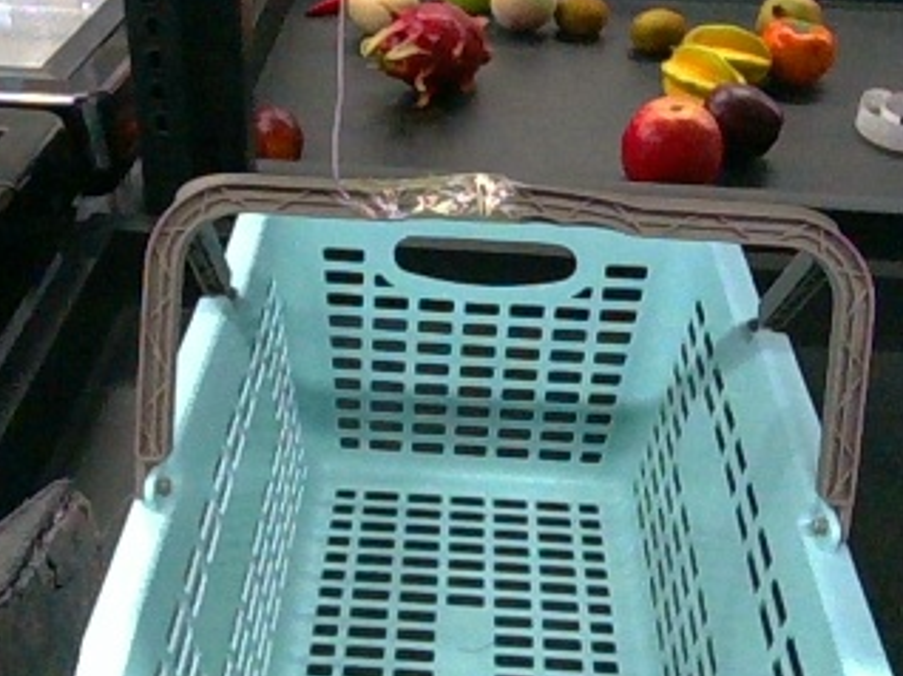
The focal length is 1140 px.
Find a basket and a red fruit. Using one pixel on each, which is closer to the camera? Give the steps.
Basket: at (484, 654), depth ≈ 64.7 cm
Red fruit: at (668, 143), depth ≈ 109.3 cm
Depths: 64.7 < 109.3
Closer to the camera: basket
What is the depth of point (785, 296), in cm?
53.6
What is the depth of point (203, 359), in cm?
51.9
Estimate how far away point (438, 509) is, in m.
0.74
